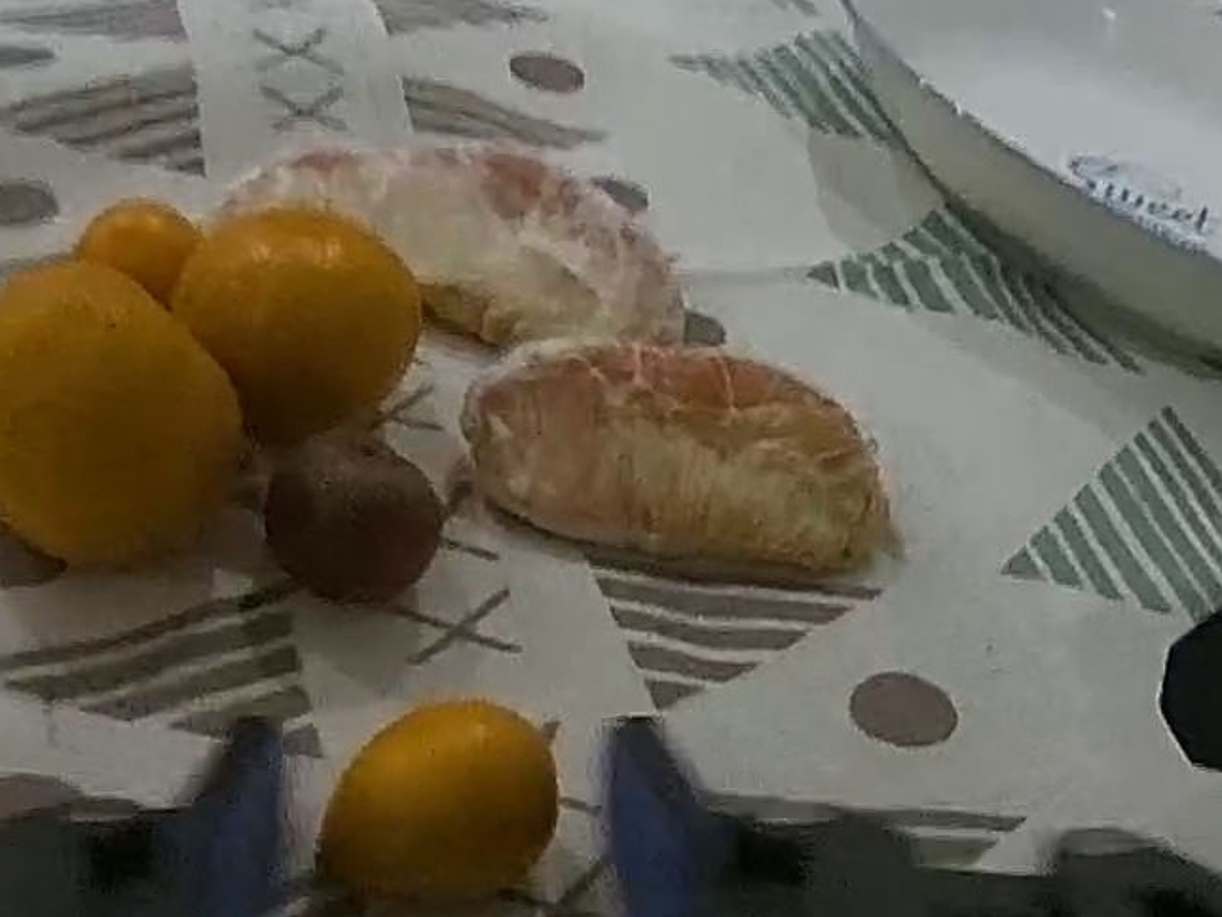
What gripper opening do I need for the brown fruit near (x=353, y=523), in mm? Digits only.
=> 25
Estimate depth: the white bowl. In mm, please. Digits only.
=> 387
